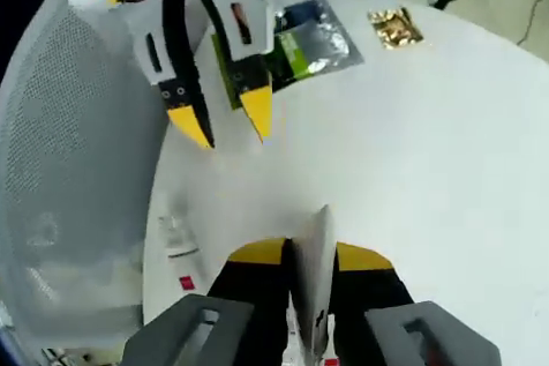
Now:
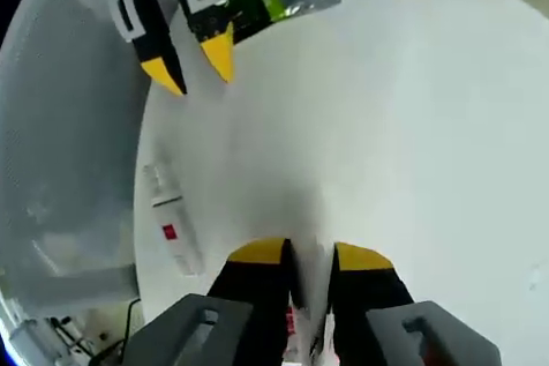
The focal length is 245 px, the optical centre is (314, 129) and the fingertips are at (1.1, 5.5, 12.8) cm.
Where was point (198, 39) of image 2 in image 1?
[236, 90]
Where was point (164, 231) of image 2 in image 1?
[181, 282]
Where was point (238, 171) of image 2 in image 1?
[260, 227]
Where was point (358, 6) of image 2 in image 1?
[378, 65]
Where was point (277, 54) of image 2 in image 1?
[302, 114]
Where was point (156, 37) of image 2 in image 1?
[186, 83]
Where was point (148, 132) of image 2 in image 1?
[164, 179]
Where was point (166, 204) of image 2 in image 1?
[183, 256]
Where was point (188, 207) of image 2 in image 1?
[205, 260]
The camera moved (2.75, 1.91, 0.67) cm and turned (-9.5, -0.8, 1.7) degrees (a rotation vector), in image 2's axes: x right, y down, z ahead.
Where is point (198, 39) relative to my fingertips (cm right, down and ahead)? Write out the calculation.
Same point in image 1: (236, 90)
Lens distortion: too large to triangulate
Depth by eye ≈ 14.8 cm
Right of the camera ≈ -8.0 cm
Down from the camera ≈ -6.2 cm
From the fingertips = (right, down, depth) − fingertips = (-8.0, -6.2, 14.8) − (1.1, 5.5, 12.8) = (-9.1, -11.7, 2.0) cm
Between the fingers? no
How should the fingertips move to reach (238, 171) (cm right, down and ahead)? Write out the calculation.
Same point in image 1: (260, 227)
Lens distortion: small
Corrected for the turn = (260, 227) rotated by (9.5, 0.8, -1.7) degrees = (268, 184)
Parallax in x = 268 − 238 = 30 px
Pixels from centre = 268 − 314 = -46 px
Depth = (focal length × move right − pixels from centre × move ahead) ÷ parallax = (245 × 2.75 − (-46) × 0.67) ÷ 30 = (673.75 − (-30.82)) ÷ 30 = 704.57 ÷ 30 = 23.5 cm
Right of the camera ≈ -7.7 cm
Down from the camera ≈ 4.2 cm
From the fingertips = (right, down, depth) − fingertips = (-7.7, 4.2, 23.5) − (1.1, 5.5, 12.8) = (-8.8, -1.3, 10.7) cm
Between the fingers? no
